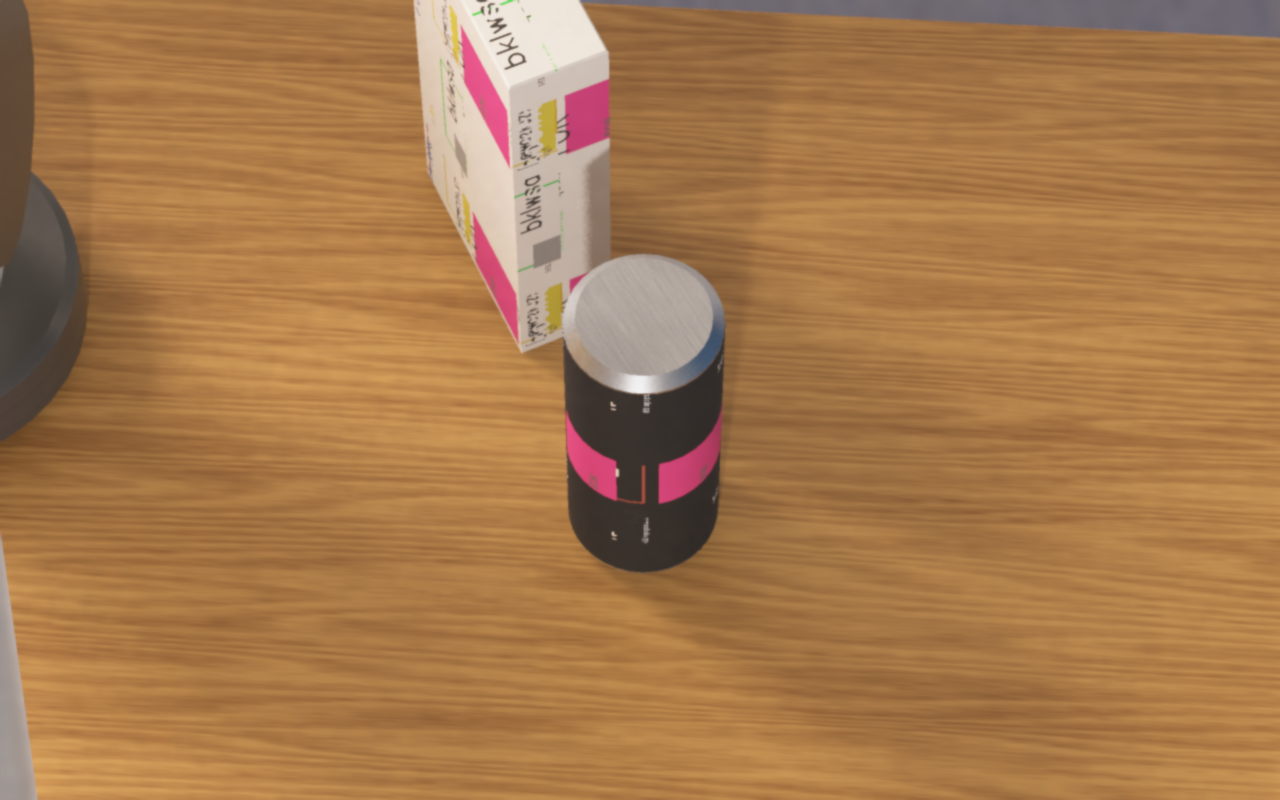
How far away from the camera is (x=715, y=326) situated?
1.300 metres

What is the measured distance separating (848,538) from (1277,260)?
198 millimetres

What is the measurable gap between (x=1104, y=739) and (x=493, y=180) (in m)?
0.285

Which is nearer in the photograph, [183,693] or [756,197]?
[183,693]

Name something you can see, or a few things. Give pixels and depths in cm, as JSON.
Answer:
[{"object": "box", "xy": [520, 147], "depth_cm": 133.5}]

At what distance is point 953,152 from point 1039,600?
0.189m

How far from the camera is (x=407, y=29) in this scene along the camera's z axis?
1521 mm

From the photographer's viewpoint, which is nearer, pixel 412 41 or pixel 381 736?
pixel 381 736

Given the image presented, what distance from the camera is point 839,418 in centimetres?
143.6

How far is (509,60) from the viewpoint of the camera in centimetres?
130.8

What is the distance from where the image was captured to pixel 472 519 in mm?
1415

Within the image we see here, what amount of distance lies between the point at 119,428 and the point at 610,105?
8.84 inches

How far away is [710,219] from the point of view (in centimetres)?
147.9

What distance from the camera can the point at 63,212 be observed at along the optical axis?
1.441 metres

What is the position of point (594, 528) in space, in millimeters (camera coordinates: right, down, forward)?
(-16, 45, 1384)

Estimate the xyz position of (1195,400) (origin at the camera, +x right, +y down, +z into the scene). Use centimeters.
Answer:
(20.0, 0.0, 144.0)

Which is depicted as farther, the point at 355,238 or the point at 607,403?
the point at 355,238

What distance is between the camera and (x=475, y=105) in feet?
4.468
